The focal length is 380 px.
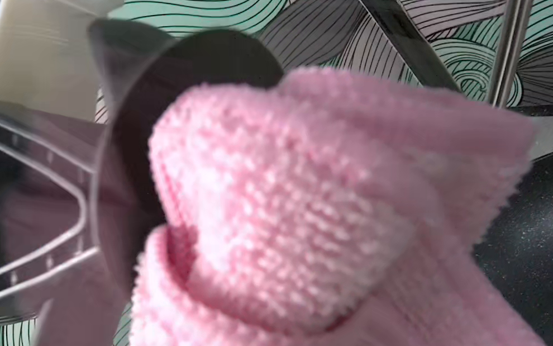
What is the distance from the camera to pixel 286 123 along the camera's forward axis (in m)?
0.055

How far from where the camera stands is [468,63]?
71.1cm

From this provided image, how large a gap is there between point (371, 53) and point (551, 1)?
25.3 cm

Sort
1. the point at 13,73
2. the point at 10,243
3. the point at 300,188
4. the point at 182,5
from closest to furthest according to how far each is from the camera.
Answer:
the point at 300,188 < the point at 10,243 < the point at 13,73 < the point at 182,5

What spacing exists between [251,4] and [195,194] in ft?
2.199

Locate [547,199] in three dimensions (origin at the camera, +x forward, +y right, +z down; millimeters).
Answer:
(454, 272, 31)

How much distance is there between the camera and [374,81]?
0.071 m

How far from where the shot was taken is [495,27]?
63.2cm

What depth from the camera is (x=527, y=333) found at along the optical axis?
83mm

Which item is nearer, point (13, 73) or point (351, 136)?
point (351, 136)

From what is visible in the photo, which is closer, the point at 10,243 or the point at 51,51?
the point at 10,243

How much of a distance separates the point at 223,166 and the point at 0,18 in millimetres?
128

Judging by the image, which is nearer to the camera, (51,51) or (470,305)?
(470,305)

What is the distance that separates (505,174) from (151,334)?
7.0cm

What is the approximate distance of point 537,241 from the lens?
0.455m

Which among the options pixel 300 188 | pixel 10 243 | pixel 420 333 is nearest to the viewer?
pixel 300 188

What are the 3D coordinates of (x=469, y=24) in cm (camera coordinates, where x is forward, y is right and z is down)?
(66.0, 27.3, -19.7)

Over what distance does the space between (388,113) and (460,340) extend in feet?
0.151

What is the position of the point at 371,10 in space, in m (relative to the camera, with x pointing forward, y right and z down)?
(0.745, 0.152, -0.257)

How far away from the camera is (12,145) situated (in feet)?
0.337

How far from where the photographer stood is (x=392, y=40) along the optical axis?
762mm

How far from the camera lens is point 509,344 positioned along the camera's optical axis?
0.267 feet

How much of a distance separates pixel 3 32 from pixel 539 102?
732 mm
